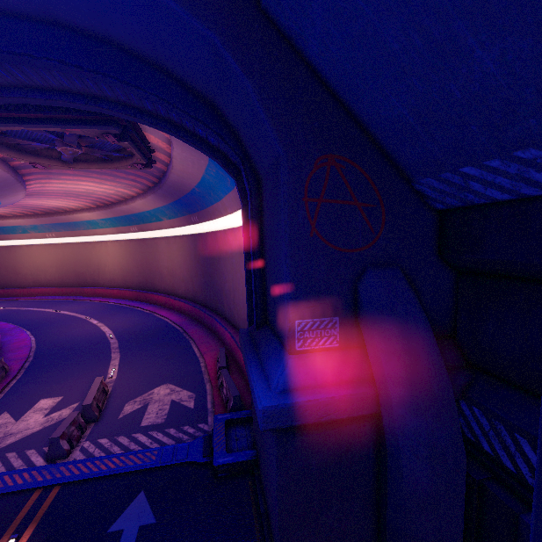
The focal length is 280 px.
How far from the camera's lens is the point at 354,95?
485cm

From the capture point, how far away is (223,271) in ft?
63.6

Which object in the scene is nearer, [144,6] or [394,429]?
[394,429]

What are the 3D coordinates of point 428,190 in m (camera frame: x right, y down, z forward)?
(3.00, -1.54, 5.43)

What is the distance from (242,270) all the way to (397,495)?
1190 cm

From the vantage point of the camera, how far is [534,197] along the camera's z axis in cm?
411

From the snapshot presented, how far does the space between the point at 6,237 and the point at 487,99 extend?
5510 cm

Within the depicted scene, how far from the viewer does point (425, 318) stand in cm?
529

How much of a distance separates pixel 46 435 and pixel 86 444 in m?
1.94

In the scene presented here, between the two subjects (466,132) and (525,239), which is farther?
(525,239)

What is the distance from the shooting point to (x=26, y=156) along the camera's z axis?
1245 cm

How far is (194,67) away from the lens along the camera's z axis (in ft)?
19.5

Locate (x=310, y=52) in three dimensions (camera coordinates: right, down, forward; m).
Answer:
(0.66, -3.67, 4.79)

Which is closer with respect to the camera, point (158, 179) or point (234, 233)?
point (234, 233)

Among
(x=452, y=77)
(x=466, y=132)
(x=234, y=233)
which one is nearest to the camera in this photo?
(x=452, y=77)

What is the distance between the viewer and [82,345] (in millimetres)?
19903

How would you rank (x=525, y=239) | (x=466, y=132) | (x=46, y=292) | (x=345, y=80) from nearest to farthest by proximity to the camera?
1. (x=466, y=132)
2. (x=525, y=239)
3. (x=345, y=80)
4. (x=46, y=292)

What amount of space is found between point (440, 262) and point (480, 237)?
3.48ft

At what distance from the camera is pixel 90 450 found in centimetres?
955

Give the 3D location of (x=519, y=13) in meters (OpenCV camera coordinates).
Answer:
(2.29, -2.37, 2.66)

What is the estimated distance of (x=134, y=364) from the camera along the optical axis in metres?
16.5

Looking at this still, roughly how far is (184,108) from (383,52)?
4980mm

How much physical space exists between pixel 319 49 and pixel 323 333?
4.93 metres
